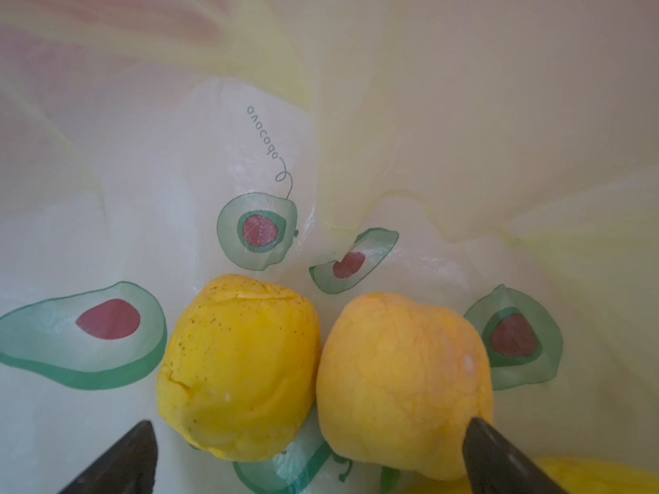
If the aim is to nudge the yellow-orange fruit at <403, 385> so it ends up nearer the yellow fruit at <237, 367>, should the gripper contact the yellow-orange fruit at <403, 385> on its right or left side from the camera's perspective?
Right
To keep a tool well away from the yellow fruit at <237, 367>, on which side of the yellow-orange fruit at <403, 385> should it wait, right or left in the image?
Right
